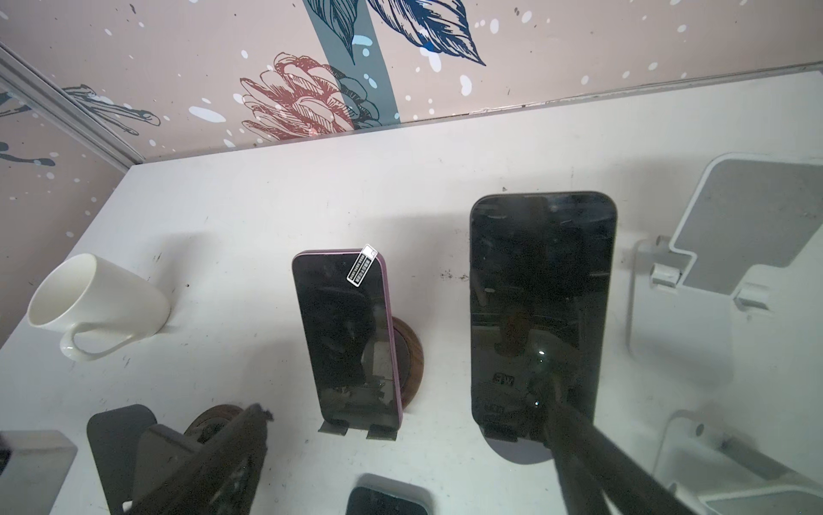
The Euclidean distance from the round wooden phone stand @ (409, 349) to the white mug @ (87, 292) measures 34.5 cm.
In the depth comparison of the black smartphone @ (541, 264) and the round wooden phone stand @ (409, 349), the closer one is the black smartphone.
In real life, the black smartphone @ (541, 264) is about 14.4 cm long.
